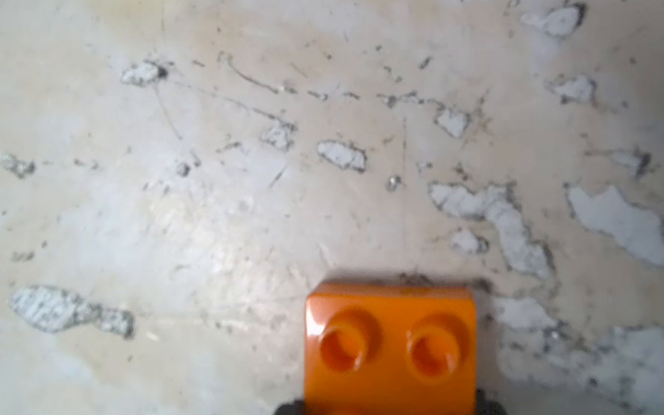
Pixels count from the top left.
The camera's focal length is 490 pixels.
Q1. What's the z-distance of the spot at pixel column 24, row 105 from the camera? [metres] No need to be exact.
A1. 0.11

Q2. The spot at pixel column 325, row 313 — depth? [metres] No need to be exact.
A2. 0.09

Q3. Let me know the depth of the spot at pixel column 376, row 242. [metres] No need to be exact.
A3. 0.10

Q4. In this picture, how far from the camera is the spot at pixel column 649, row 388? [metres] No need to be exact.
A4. 0.09

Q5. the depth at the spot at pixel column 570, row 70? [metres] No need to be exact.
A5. 0.09

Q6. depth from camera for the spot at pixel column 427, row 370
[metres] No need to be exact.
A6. 0.09

